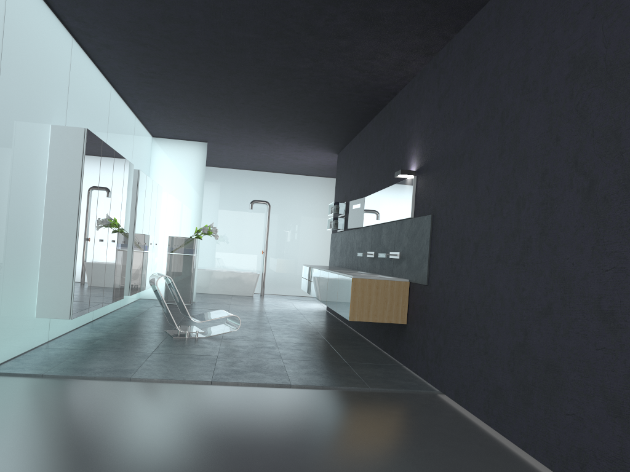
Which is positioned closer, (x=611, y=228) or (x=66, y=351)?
(x=611, y=228)

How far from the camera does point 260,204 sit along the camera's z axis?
55.2ft

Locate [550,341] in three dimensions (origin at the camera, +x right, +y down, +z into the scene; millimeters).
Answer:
(1592, 632, 3680)

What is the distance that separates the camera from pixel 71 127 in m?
6.27

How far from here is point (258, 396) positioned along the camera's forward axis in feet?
16.2

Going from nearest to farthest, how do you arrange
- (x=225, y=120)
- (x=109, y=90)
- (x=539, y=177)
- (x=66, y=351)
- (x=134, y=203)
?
1. (x=539, y=177)
2. (x=66, y=351)
3. (x=109, y=90)
4. (x=134, y=203)
5. (x=225, y=120)

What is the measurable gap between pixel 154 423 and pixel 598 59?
389 cm

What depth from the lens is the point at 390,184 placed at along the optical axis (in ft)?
26.7

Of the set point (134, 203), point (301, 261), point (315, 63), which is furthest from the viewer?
point (301, 261)

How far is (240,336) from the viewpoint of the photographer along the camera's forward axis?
8.22 metres

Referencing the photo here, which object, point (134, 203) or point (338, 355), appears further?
point (134, 203)

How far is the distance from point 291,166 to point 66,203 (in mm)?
9771

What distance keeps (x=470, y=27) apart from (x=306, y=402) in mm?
4006

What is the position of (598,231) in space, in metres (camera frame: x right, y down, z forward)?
(1.70, -0.10, 3.27)

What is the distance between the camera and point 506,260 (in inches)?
173

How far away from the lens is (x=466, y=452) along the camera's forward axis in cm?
387

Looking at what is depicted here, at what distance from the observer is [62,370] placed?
17.5 feet

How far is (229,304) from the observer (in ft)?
42.2

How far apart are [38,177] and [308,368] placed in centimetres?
367

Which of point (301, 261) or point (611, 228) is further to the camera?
point (301, 261)

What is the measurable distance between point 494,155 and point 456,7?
1618mm

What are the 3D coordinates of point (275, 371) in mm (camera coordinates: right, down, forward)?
(-434, 1354, 5966)

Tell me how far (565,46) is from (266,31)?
11.4ft
